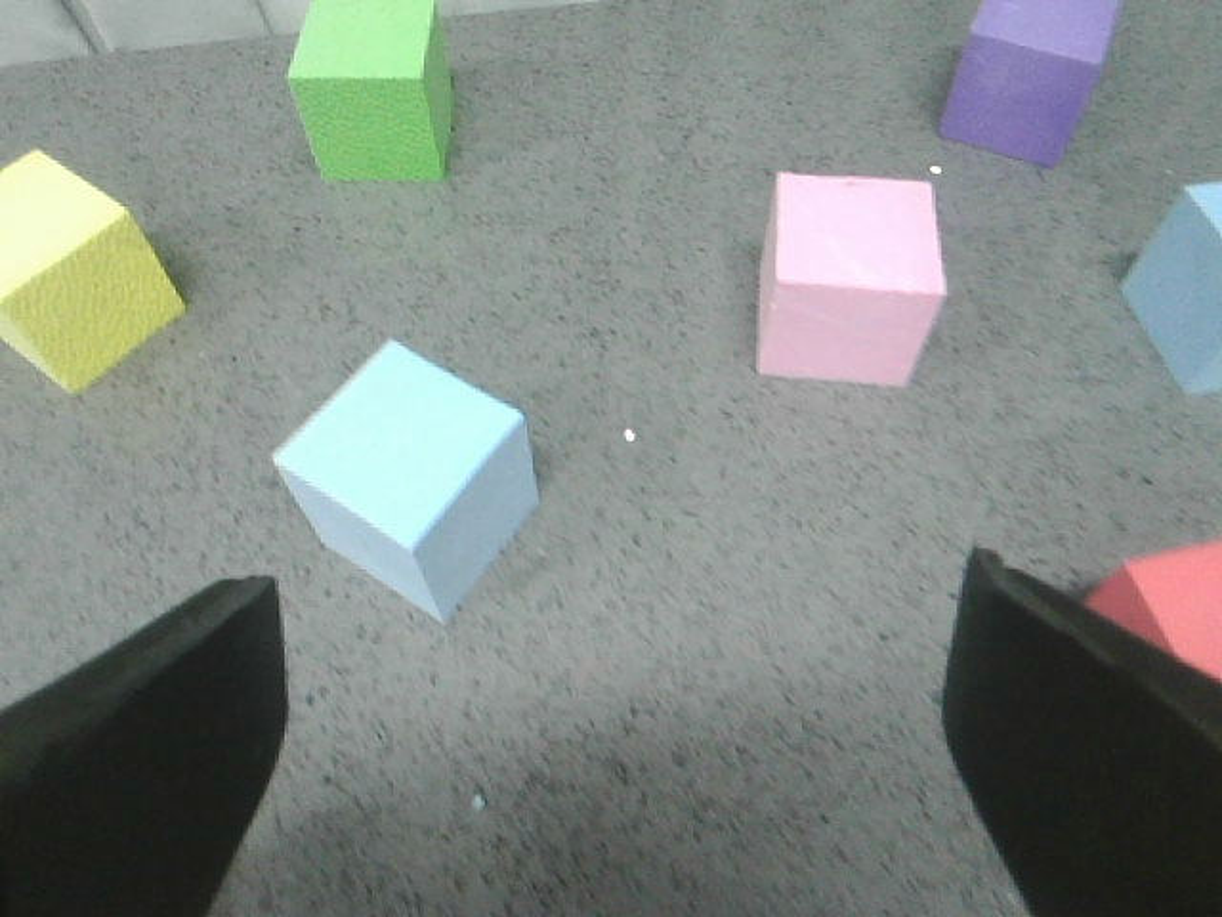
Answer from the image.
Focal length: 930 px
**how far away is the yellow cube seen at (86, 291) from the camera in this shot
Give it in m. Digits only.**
0.377

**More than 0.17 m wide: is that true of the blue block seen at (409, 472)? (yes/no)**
no

